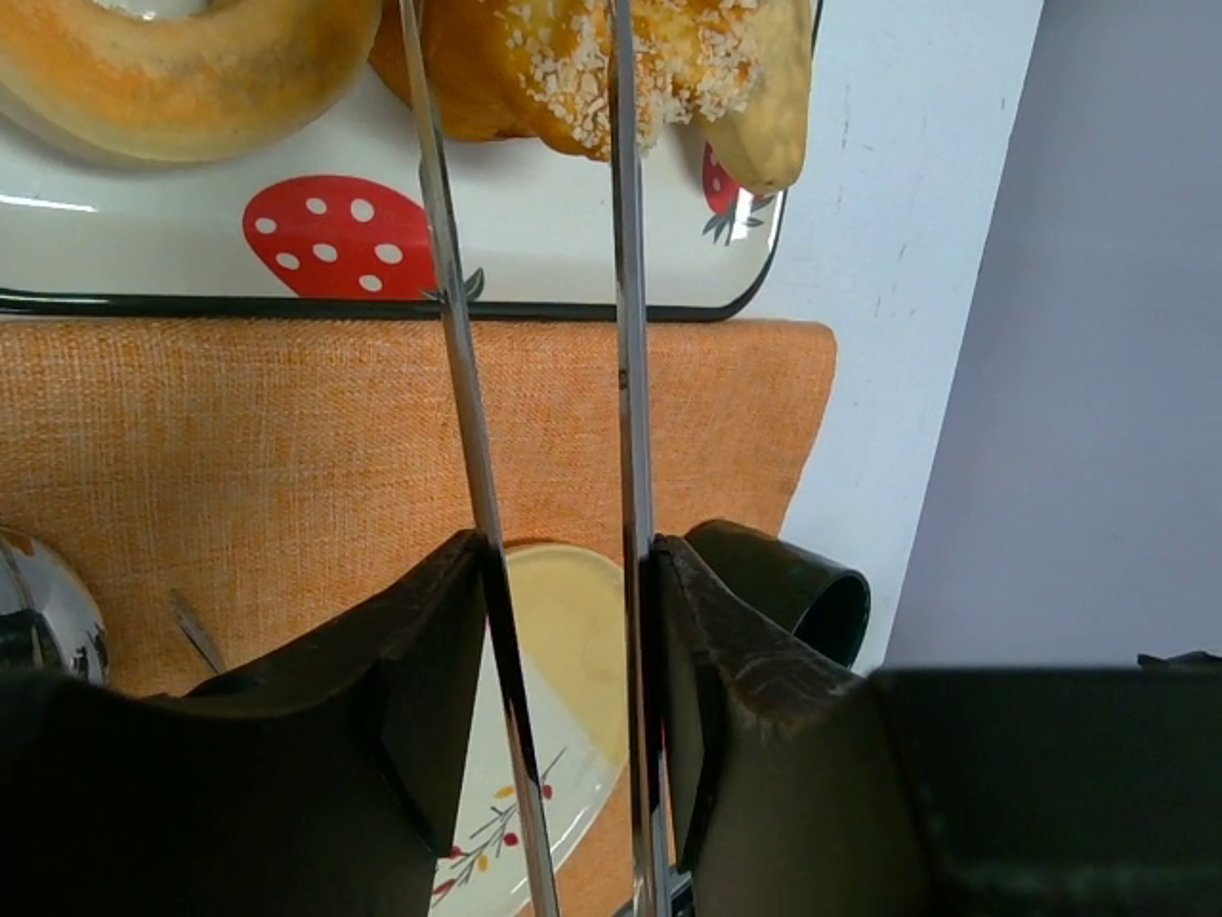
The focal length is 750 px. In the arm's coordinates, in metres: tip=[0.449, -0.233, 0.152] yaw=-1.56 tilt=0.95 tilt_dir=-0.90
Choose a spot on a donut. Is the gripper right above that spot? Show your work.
Donut: pixel (121, 86)
Spot straight below the gripper: (287, 425)
Gap right in the picture ≈ -0.037 m
Gap up in the picture ≈ 0.086 m
Picture right, in the arm's axes = (cos(yaw), sin(yaw)) = (cos(-1.56), sin(-1.56)) = (0.011, -1.000)
Picture up, in the arm's axes = (-sin(yaw), cos(yaw)) = (1.000, 0.011)
Move = gap right × picture right + gap up × picture up = -0.037 × (0.011, -1.000) + 0.086 × (1.000, 0.011) = (0.086, 0.038) m
New position = tip + move = (0.449, -0.233) + (0.086, 0.038) = (0.535, -0.195) m
Length of the move = √(0.086² + 0.038²) = 0.094 m
Lined up (within 0.02 m)? 0.094 ≥ 0.02, so no
